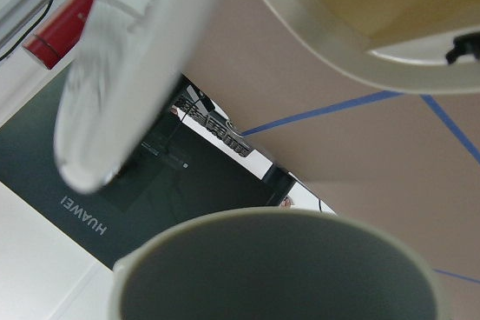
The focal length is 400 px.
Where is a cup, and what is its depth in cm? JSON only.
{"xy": [256, 295], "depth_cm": 14.5}
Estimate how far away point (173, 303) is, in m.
0.135
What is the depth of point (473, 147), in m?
0.378
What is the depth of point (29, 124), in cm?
78.9
